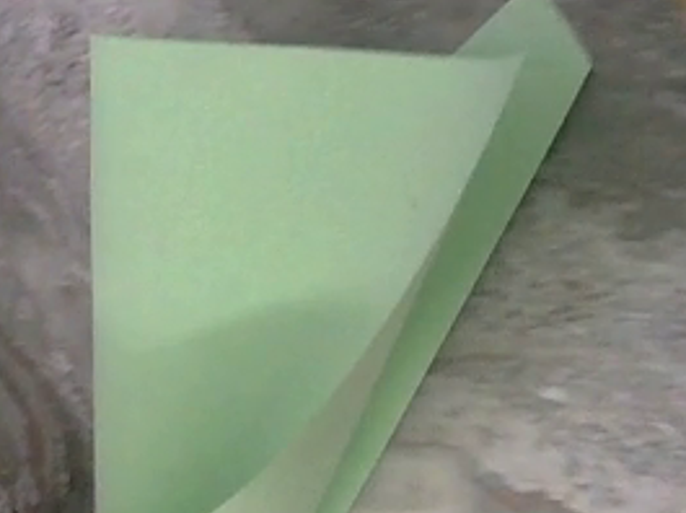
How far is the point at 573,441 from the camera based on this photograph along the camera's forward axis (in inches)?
5.27

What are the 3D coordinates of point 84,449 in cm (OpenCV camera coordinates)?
(-5.2, 3.9, 19.9)

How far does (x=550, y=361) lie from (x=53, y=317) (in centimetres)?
10.9

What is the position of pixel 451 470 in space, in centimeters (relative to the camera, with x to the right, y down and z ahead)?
(1.5, 3.0, 14.6)

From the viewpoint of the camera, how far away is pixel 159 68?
0.571 feet

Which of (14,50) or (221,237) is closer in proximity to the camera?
(221,237)

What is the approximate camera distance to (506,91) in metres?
0.136

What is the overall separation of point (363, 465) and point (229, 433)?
2.7 centimetres

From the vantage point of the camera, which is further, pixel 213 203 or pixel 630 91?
pixel 213 203

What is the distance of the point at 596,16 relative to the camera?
128 millimetres

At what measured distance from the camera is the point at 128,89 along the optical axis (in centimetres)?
17.9

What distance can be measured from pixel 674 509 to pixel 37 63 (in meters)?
0.143

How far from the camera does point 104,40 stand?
184 millimetres

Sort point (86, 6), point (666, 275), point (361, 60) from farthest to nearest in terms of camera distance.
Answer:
point (86, 6)
point (361, 60)
point (666, 275)

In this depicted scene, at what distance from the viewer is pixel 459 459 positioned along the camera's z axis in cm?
14.5

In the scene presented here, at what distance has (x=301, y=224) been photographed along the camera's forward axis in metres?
0.157

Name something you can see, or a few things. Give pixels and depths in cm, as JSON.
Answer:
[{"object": "sheet", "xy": [247, 314], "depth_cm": 16.5}]

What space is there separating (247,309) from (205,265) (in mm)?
11
